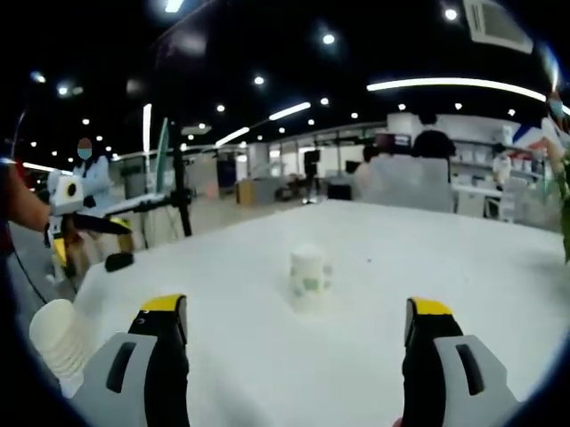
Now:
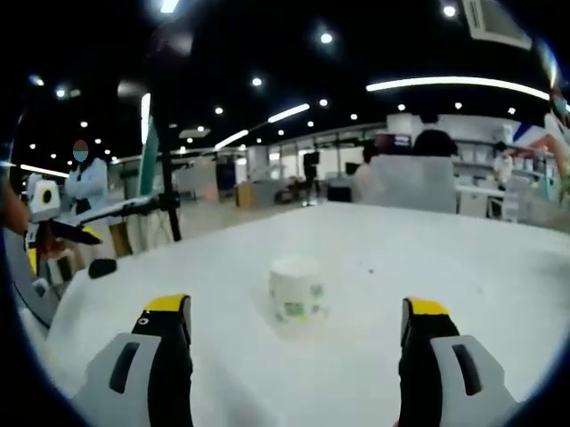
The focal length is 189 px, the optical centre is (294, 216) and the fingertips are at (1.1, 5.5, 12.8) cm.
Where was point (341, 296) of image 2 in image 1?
[343, 290]
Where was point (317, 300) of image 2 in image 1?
[321, 293]
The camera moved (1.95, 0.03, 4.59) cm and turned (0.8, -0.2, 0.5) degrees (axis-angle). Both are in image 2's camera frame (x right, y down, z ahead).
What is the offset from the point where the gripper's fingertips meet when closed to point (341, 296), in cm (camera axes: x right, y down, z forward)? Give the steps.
Match in image 1: (343, 290)
Lens distortion: too large to triangulate
Depth by eye ≈ 24.0 cm
Right of the camera ≈ 6.6 cm
Down from the camera ≈ 11.2 cm
Offset = (right, down, depth) - fingertips = (6.6, 11.2, 24.0) - (1.1, 5.5, 12.8) = (5.5, 5.7, 11.2) cm
If I closed now, would that point be between the fingertips? no
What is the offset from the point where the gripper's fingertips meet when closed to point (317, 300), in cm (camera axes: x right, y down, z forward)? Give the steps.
Match in image 1: (321, 293)
Lens distortion: too large to triangulate
Depth by eye ≈ 16.6 cm
Right of the camera ≈ 2.2 cm
Down from the camera ≈ 8.0 cm
Offset = (right, down, depth) - fingertips = (2.2, 8.0, 16.6) - (1.1, 5.5, 12.8) = (1.1, 2.5, 3.8) cm
If I closed now, would that point be between the fingertips? no
